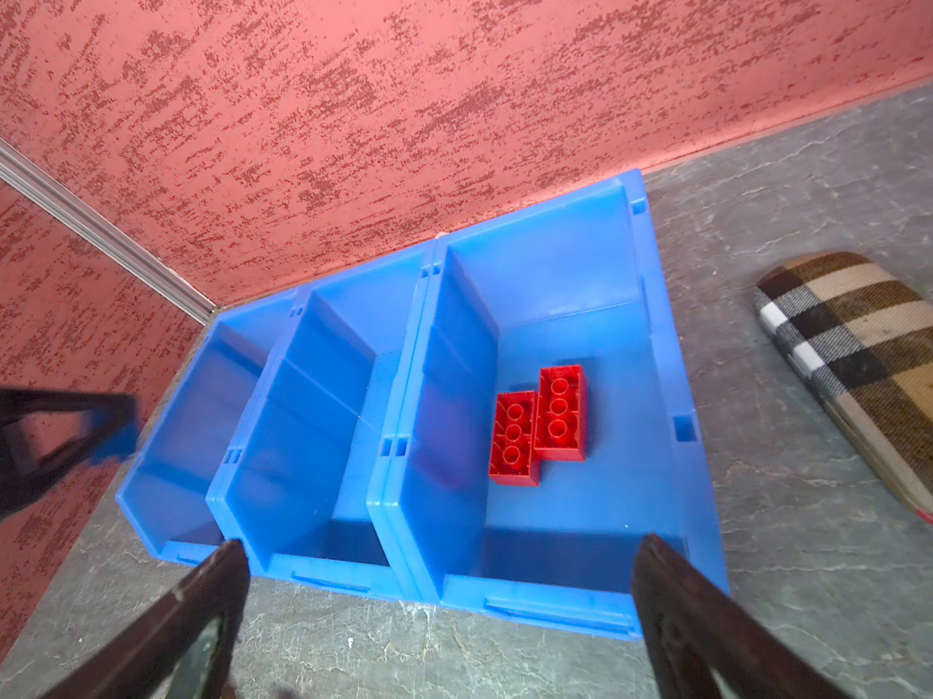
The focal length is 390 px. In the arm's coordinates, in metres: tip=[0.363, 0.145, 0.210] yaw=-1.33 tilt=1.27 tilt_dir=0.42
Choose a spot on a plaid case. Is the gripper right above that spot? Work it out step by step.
Plaid case: pixel (874, 388)
Where the gripper would land: (606, 656)
Error right in the image ≈ 0.168 m
Error up in the image ≈ 0.090 m
Image right, in the arm's axes = (cos(yaw), sin(yaw)) = (cos(-1.33), sin(-1.33)) = (0.238, -0.971)
Image up, in the arm's axes = (-sin(yaw), cos(yaw)) = (0.971, 0.238)
Move = error right * image right + error up * image up = 0.168 * (0.238, -0.971) + 0.090 * (0.971, 0.238) = (0.127, -0.142) m
Goal = tip + move = (0.363, 0.145) + (0.127, -0.142) = (0.490, 0.003) m
Distance to move = sqrt(0.127^2 + (-0.142)^2) = 0.191 m
Lined up (within 0.02 m)? 0.191 >= 0.02, so no
